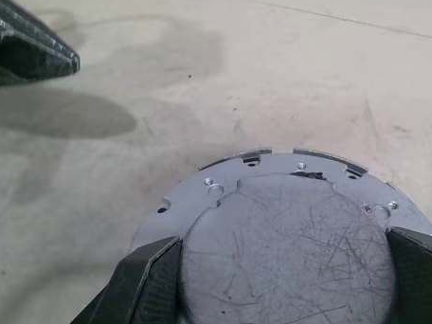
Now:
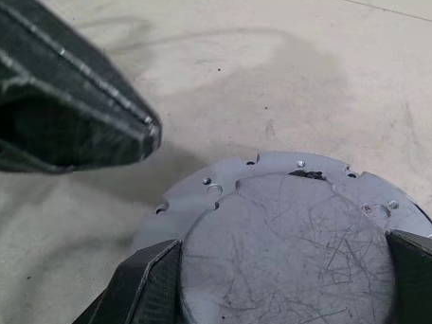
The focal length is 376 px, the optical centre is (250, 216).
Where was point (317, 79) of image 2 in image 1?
[283, 82]
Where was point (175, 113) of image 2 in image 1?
[148, 116]
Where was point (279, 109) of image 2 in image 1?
[247, 109]
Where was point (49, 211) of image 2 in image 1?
[24, 210]
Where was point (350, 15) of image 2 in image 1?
[311, 25]
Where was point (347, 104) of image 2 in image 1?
[310, 103]
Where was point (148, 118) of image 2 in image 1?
moved
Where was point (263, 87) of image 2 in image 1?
[232, 90]
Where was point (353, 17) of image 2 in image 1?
[315, 27]
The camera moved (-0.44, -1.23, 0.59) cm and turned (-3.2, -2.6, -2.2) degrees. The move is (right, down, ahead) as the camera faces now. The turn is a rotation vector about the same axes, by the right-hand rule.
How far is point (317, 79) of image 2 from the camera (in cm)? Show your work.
Same point in image 1: (283, 82)
Lens distortion: small
Without the rotation = (283, 82) rotated by (3.2, 2.6, 2.2) degrees = (307, 59)
Disparity in y = 59 - 79 = -20 px
Pixels from centre = 59 - 216 = -157 px
Depth = (focal length · move down - pixels from centre · move ahead) / disparity = (376 · (-1.23) - (-157) · 0.59) / (-20) = (-462.48 - (-92.63)) / (-20) = -369.85 / (-20) = 18.5 cm
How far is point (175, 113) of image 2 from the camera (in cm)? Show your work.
Same point in image 1: (148, 116)
Lens distortion: small
Without the rotation = (148, 116) rotated by (3.2, 2.6, 2.2) degrees = (169, 91)
Disparity in y = 91 - 113 = -22 px
Pixels from centre = 91 - 216 = -125 px
Depth = (focal length · move down - pixels from centre · move ahead) / disparity = (376 · (-1.23) - (-125) · 0.59) / (-22) = (-462.48 - (-73.75)) / (-22) = -388.73 / (-22) = 17.7 cm
